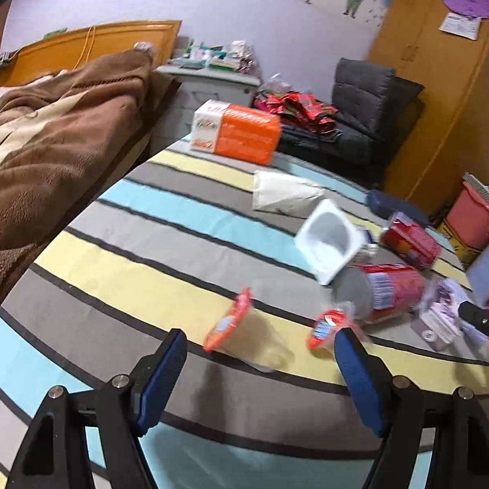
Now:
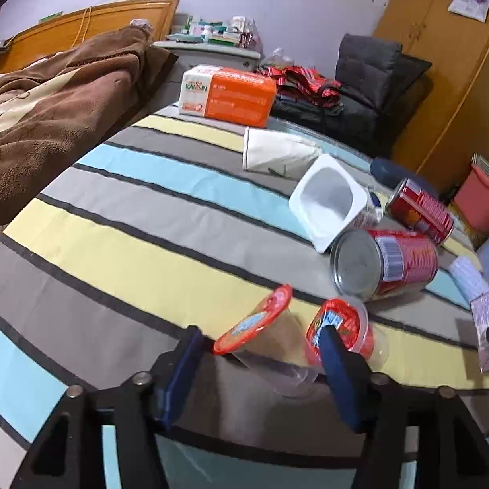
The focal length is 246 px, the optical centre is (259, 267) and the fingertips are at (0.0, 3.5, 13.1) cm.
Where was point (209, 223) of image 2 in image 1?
[229, 261]
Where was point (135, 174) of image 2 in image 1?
[158, 214]
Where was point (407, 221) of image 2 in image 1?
[399, 249]
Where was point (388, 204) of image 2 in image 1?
[382, 235]
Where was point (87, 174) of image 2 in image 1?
[113, 210]
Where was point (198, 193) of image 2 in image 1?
[218, 233]
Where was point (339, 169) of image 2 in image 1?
[339, 214]
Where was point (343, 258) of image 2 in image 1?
[342, 290]
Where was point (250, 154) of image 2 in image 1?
[260, 195]
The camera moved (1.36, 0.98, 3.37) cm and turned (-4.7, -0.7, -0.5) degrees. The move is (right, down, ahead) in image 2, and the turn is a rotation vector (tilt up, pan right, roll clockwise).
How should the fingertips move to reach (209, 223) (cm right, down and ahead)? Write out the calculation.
Match in image 1: (229, 261)
Lens distortion: too large to triangulate
Depth by eye ≈ 17.1 cm
Right of the camera ≈ -3.6 cm
Down from the camera ≈ -3.2 cm
Offset = (right, down, depth) - fingertips = (-3.6, -3.2, 17.1) - (0.0, 3.5, 13.1) = (-3.6, -6.7, 4.0) cm
Is that point where the fingertips would close? no
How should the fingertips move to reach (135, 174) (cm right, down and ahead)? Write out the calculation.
Match in image 1: (158, 214)
Lens distortion: too large to triangulate
Depth by eye ≈ 18.1 cm
Right of the camera ≈ -10.7 cm
Down from the camera ≈ -8.0 cm
Offset = (right, down, depth) - fingertips = (-10.7, -8.0, 18.1) - (0.0, 3.5, 13.1) = (-10.7, -11.5, 5.0) cm
Is that point where the fingertips would close? no
